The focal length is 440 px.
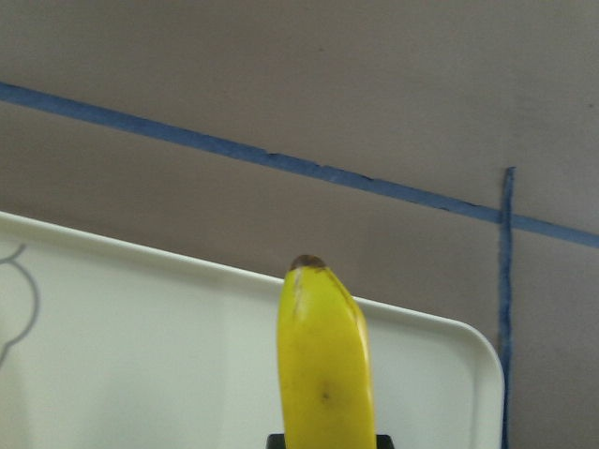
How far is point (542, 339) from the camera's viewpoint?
284mm

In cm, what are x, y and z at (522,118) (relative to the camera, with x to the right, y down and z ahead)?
(16.2, -7.7, 31.7)

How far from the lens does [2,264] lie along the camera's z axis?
8.03 inches

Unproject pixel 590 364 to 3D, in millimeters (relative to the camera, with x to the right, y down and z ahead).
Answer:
(196, 94, 291)

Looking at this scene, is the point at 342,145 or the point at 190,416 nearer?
the point at 190,416

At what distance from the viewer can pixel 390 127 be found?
283 millimetres

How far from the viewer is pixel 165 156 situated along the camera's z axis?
238 mm

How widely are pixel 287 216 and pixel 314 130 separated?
57 mm

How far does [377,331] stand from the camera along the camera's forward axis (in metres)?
0.250

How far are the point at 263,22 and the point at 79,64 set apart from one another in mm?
110

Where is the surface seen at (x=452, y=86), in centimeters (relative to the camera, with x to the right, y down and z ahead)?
(10.6, -9.6, 30.4)

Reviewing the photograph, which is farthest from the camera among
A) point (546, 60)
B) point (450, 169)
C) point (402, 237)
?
point (546, 60)

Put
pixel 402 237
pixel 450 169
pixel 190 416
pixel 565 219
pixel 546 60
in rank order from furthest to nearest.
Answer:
1. pixel 546 60
2. pixel 565 219
3. pixel 450 169
4. pixel 402 237
5. pixel 190 416

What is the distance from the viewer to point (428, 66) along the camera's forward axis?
11.87 inches

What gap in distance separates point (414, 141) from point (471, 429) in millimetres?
179

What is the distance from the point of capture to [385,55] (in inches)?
11.53

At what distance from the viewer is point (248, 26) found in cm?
26.8

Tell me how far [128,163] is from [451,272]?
0.660 ft

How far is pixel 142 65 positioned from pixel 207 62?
37 millimetres

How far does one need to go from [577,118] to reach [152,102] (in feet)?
1.012

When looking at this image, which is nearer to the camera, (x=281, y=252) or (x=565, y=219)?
(x=281, y=252)

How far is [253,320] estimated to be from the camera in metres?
0.232
